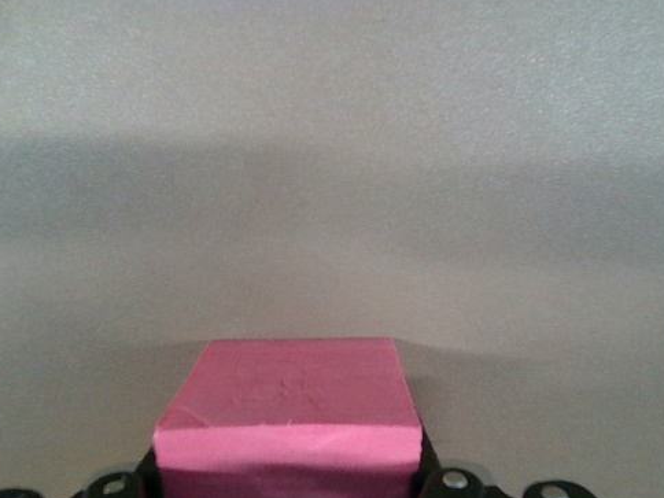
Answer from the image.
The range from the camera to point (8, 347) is 6.9in.
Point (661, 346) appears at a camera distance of 6.7in.
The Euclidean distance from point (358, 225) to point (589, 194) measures 2.8in.
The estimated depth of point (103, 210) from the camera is 6.5in.
